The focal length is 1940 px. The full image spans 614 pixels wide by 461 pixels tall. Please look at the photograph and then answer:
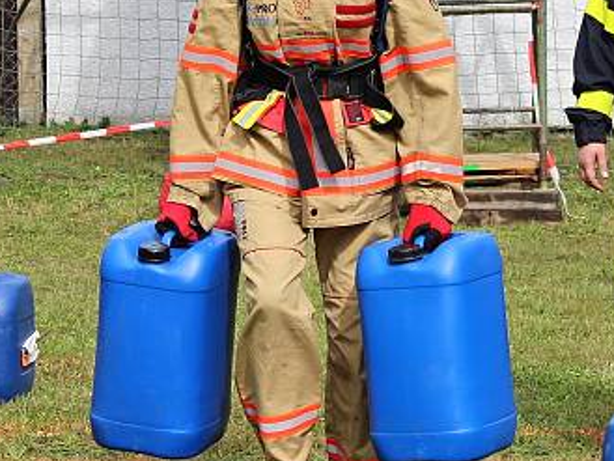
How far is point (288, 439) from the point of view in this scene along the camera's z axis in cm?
491

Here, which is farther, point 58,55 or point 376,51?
point 58,55

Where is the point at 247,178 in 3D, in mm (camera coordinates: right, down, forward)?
(-150, -131, 4886)

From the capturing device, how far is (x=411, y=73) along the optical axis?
4851 mm

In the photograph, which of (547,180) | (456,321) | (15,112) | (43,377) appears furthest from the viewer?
(15,112)

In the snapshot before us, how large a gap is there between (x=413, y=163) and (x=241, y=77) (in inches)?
19.5

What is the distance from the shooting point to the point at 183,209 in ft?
15.8

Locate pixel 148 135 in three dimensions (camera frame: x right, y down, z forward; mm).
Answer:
(-1169, -702, 14294)

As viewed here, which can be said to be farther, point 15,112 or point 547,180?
point 15,112

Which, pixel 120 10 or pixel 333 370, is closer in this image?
pixel 333 370

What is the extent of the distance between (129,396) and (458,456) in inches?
31.6

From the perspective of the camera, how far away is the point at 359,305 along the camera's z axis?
15.6 feet

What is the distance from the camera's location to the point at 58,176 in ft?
40.9

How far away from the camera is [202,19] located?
16.1 feet

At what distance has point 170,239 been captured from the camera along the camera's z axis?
4782 millimetres

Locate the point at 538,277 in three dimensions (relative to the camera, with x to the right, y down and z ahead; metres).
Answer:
(1.11, 0.22, 9.47)

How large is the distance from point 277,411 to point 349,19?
1.00 metres

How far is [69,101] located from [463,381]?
1055cm

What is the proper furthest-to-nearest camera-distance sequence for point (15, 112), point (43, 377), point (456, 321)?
point (15, 112) > point (43, 377) > point (456, 321)

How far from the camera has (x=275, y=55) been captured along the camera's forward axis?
4853 millimetres

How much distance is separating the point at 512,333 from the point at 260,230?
3350mm

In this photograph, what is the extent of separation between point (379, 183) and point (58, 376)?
2.60 meters

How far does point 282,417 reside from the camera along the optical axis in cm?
490
